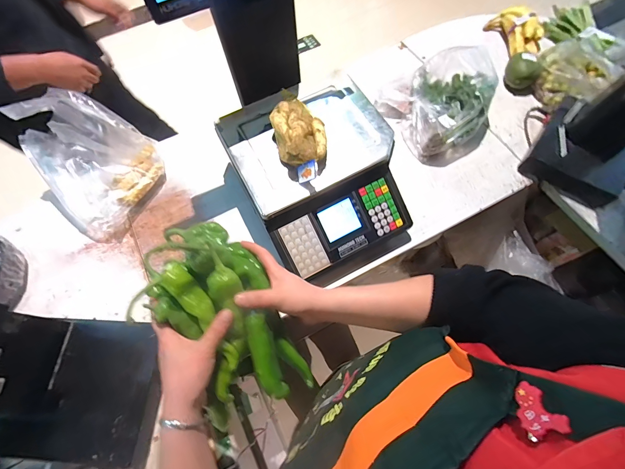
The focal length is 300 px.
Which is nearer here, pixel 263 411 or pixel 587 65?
pixel 587 65

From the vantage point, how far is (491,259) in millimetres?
985

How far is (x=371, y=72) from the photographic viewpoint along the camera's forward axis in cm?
102.8

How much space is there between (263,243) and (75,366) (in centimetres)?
45.1

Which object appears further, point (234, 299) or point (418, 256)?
point (418, 256)

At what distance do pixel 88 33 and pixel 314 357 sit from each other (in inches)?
59.75

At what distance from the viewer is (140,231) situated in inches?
30.67

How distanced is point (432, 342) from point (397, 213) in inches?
16.31

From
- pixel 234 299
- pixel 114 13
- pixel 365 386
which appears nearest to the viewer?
pixel 365 386

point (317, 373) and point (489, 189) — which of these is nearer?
point (489, 189)

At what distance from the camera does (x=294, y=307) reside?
15.98 inches

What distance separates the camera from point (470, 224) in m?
1.03

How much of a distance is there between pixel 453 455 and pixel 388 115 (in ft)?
2.90

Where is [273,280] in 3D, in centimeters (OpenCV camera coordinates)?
(-5.5, 6.6, 43.6)

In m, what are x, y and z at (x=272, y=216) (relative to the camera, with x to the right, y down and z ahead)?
(-0.084, -0.038, 0.640)

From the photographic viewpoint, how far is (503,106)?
34.30 inches

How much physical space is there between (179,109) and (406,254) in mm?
1213

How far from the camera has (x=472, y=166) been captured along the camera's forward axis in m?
0.82

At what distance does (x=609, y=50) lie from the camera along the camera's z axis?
86.1 centimetres

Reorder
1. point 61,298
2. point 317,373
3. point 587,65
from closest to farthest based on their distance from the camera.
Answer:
1. point 61,298
2. point 587,65
3. point 317,373

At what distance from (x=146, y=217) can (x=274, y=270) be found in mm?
526

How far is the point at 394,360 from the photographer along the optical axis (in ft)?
1.14

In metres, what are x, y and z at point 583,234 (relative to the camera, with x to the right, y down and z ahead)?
(0.698, -0.001, 0.785)
